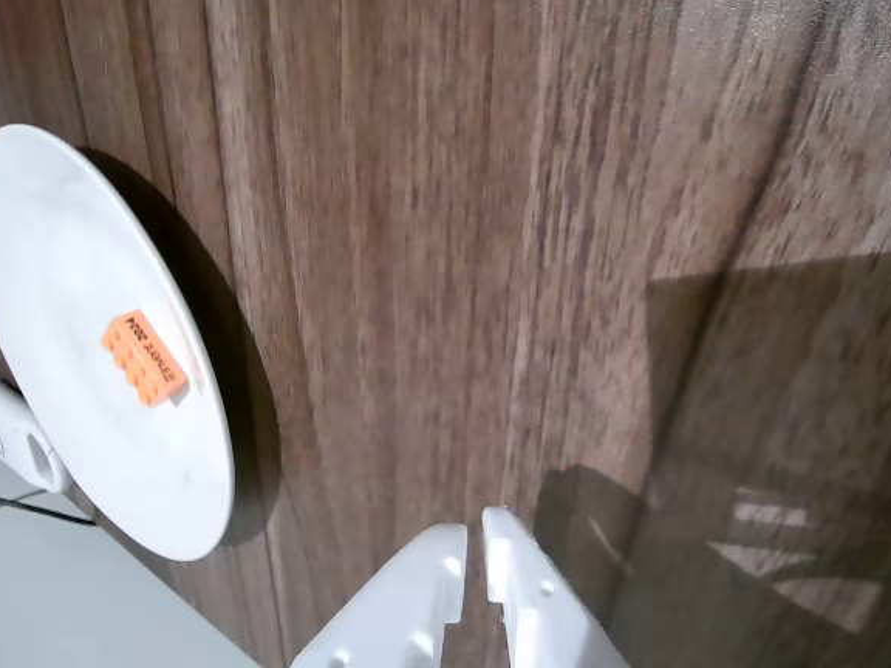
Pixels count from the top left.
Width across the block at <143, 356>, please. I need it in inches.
0.9 in

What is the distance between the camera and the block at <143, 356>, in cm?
22.8 cm

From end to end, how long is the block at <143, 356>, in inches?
1.7 in

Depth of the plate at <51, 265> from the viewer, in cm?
28.2 cm

